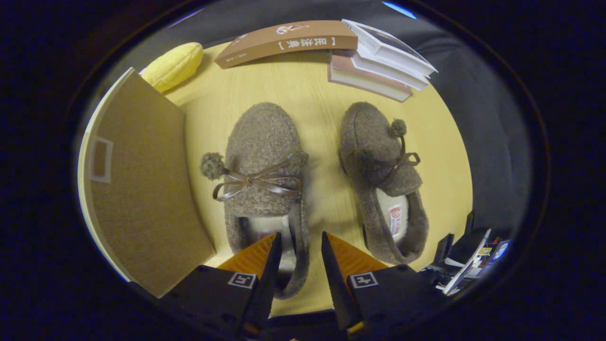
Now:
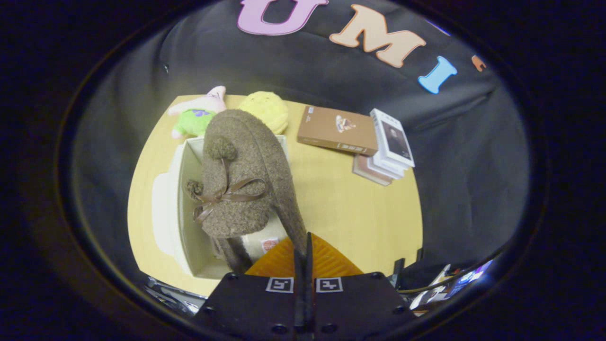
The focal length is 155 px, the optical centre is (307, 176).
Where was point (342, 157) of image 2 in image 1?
[304, 66]
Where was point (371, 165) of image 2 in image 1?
[361, 63]
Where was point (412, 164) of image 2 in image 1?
[432, 67]
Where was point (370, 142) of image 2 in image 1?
[338, 31]
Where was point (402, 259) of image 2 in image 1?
[449, 236]
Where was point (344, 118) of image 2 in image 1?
[291, 25]
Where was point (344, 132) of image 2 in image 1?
[289, 32]
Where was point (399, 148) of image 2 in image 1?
[399, 44]
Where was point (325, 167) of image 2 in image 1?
[272, 84]
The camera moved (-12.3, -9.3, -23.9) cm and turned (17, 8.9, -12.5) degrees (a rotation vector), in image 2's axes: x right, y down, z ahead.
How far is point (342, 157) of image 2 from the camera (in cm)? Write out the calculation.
In image 1: (304, 66)
Lens distortion: too large to triangulate
Depth ~ 53.2 cm
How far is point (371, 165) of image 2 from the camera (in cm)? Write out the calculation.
In image 1: (361, 63)
Lens distortion: too large to triangulate
Depth ~ 49.2 cm
